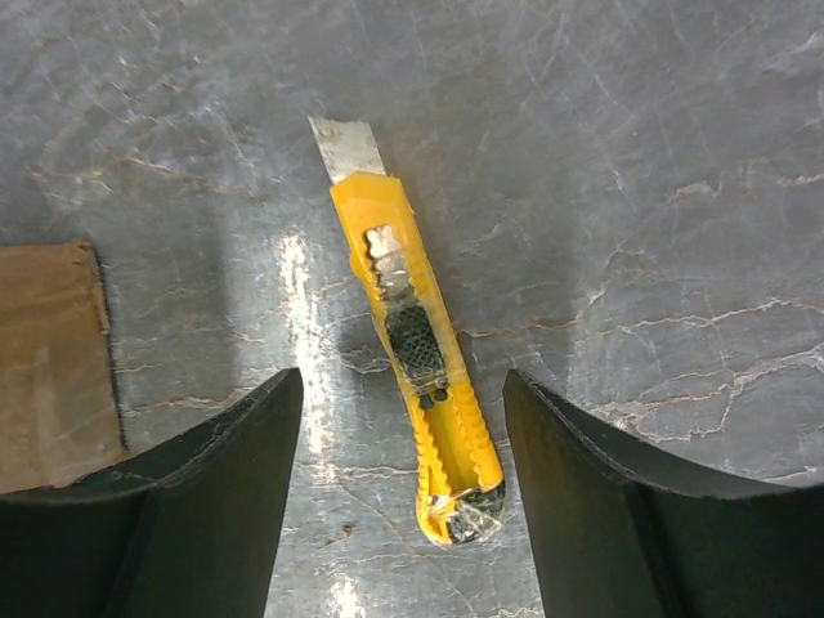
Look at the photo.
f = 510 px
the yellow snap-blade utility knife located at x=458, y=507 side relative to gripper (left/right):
Right.
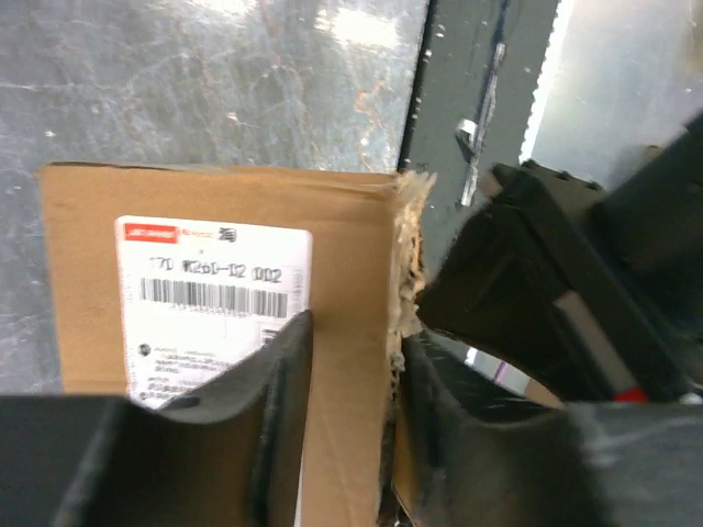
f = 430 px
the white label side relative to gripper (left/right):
Left.
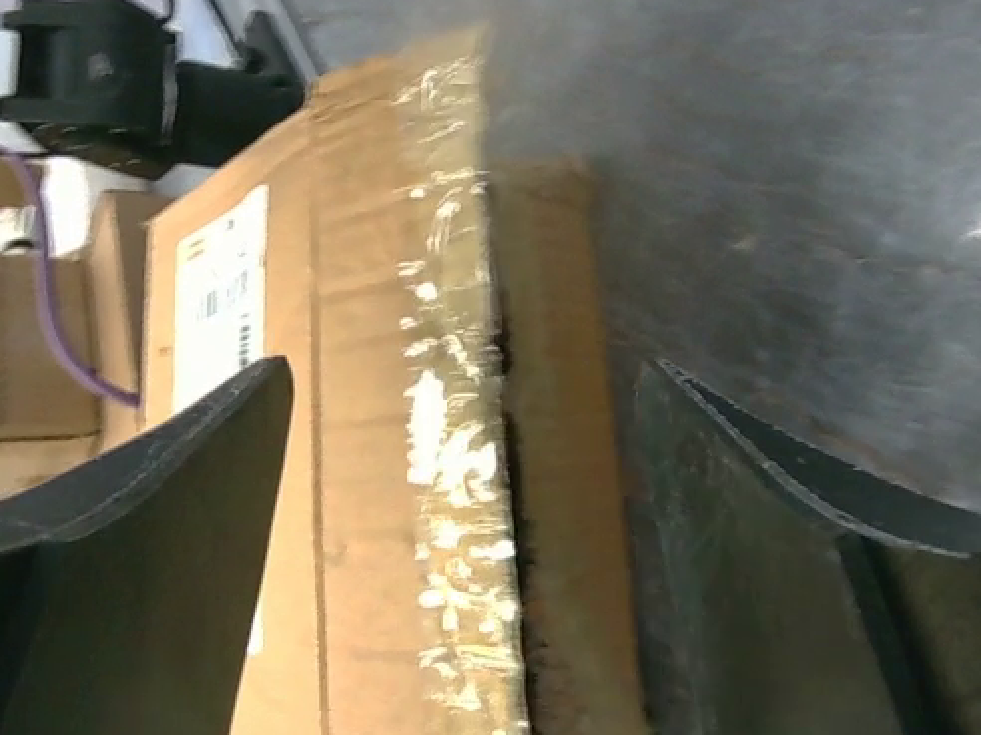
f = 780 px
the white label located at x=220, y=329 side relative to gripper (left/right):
Left.
